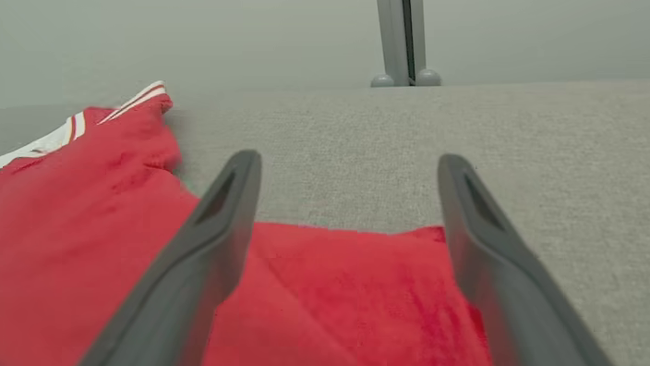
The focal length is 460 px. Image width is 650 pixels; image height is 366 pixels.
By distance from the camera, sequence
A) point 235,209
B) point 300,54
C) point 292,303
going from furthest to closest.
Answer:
point 300,54 > point 292,303 > point 235,209

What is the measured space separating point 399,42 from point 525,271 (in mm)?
634

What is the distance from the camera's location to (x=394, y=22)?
0.644 metres

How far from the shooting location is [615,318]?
181 mm

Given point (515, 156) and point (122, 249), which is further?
point (515, 156)

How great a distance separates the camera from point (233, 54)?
0.746m

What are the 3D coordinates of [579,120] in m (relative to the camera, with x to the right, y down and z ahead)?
(0.178, -0.044, 0.302)

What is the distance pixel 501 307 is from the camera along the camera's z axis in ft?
0.237

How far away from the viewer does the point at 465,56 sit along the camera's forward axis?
653 mm

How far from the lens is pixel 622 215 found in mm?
223

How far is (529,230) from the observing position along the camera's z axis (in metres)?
0.225

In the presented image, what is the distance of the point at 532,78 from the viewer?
643mm

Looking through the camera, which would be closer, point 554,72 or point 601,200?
point 601,200

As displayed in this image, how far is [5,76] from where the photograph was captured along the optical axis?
0.926m

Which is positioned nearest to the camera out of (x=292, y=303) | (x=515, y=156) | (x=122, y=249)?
(x=292, y=303)

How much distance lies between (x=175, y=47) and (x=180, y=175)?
520 millimetres

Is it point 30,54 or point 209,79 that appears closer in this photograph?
point 209,79

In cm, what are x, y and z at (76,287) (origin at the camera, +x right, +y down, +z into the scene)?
(-12.1, 5.1, 23.2)

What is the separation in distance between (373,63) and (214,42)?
0.874ft

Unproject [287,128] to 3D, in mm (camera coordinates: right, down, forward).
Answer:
(-29, -43, 357)

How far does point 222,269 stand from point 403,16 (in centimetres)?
63.0

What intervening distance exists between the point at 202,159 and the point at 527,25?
500mm

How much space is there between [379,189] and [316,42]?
0.478m
